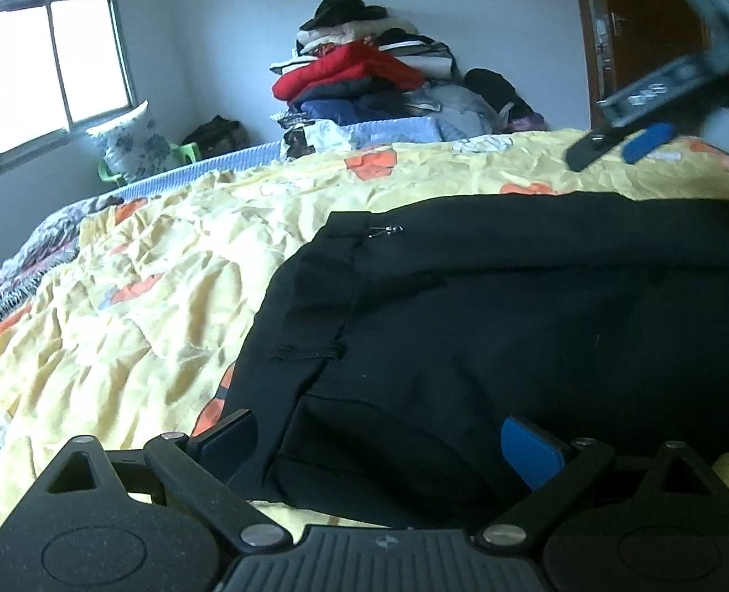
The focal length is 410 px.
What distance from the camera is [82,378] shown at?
0.253 m

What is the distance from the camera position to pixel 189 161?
80.61 inches

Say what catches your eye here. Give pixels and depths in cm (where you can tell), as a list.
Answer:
- yellow bedspread (130,302): 35.3 cm
- brown door (651,31): 148.0 cm
- green chair (191,152): 203.5 cm
- window (53,69)
- metal clasp (388,230): 33.8 cm
- blue blanket (379,130): 102.2 cm

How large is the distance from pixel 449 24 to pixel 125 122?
1.867 m

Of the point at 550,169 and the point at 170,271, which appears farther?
the point at 550,169

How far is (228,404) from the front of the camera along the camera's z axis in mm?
204

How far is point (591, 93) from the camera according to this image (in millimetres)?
1930

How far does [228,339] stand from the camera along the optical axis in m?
0.268

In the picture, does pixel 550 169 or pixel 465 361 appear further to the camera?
pixel 550 169

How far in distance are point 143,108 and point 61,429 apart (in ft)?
7.559

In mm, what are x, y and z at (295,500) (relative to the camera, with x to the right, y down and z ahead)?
(-27, 79, 144)

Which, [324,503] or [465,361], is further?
[465,361]

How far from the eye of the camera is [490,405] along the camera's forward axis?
16.4 cm

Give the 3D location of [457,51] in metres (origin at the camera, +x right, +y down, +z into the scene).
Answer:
(0.512, -1.421, 2.048)

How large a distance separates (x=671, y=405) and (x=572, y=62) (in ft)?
8.150

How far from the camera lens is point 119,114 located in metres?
2.005

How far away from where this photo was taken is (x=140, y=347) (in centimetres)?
27.4

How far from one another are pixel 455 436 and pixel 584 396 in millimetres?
59
